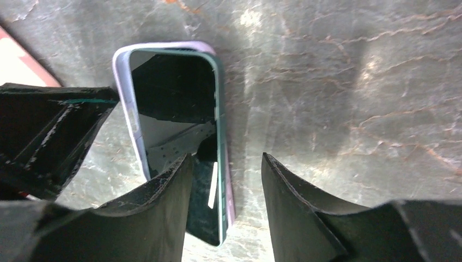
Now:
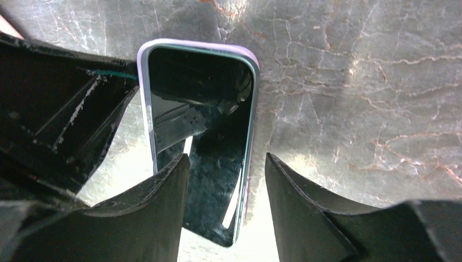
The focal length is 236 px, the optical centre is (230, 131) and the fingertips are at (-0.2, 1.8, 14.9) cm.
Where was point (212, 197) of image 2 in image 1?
[196, 195]
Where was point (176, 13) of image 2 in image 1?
[149, 17]
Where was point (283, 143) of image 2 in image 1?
[260, 133]
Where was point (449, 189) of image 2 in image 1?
[434, 170]
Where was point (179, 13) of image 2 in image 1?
[151, 16]
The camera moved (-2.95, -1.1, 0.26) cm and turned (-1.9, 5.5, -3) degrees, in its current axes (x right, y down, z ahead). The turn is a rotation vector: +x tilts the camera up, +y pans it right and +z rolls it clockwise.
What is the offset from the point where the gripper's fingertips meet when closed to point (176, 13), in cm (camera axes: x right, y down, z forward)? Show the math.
Same point in image 1: (149, 17)
Lens distortion: small
Corrected for the turn = (149, 17) rotated by (1.9, -5.5, 3) degrees = (128, -2)
Disparity in x = 128 − 176 = -48 px
Pixels from centre = 128 − 230 = -102 px
Depth = (focal length × move right − pixels from centre × move ahead) / disparity = (236 × (-2.95) − (-102) × 0.26) / (-48) = (-696.2 − (-26.52)) / (-48) = -669.68 / (-48) = 14.0 cm
Right of the camera = (x − centre x) × depth / focal length = (176 − 230) × 14.0 / 236 = -3.2 cm
Down from the camera = (y − centre y) × depth / focal length = (13 − 131) × 14.0 / 236 = -7.0 cm
From the fingertips = (right, down, depth) − fingertips = (-3.2, -7.0, 14.0) − (-0.2, 1.8, 14.9) = (-3.0, -8.8, -0.9) cm
Between the fingers? no
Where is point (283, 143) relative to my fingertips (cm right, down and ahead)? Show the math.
Same point in image 1: (260, 133)
Lens distortion: small
Corrected for the turn = (260, 133) rotated by (1.9, -5.5, 3) degrees = (237, 126)
Disparity in x = 237 − 283 = -46 px
Pixels from centre = 237 − 230 = 7 px
Depth = (focal length × move right − pixels from centre × move ahead) / disparity = (236 × (-2.95) − 7 × 0.26) / (-46) = (-696.2 − 1.82) / (-46) = -698.02 / (-46) = 15.2 cm
Right of the camera = (x − centre x) × depth / focal length = (283 − 230) × 15.2 / 236 = 3.4 cm
Down from the camera = (y − centre y) × depth / focal length = (143 − 131) × 15.2 / 236 = 0.8 cm
From the fingertips = (right, down, depth) − fingertips = (3.4, 0.8, 15.2) − (-0.2, 1.8, 14.9) = (3.6, -1.0, 0.3) cm
Between the fingers? maybe
